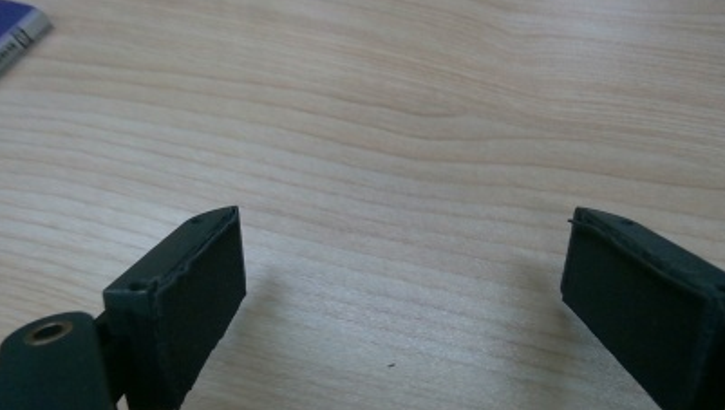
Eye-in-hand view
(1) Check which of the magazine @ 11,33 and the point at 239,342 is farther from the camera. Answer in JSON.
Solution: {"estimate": "magazine @ 11,33"}
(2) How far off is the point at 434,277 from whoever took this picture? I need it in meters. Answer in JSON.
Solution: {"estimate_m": 0.108}
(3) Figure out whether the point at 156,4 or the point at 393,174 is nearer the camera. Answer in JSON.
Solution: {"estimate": "point at 393,174"}
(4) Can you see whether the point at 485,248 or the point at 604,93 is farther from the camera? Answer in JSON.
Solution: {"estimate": "point at 604,93"}
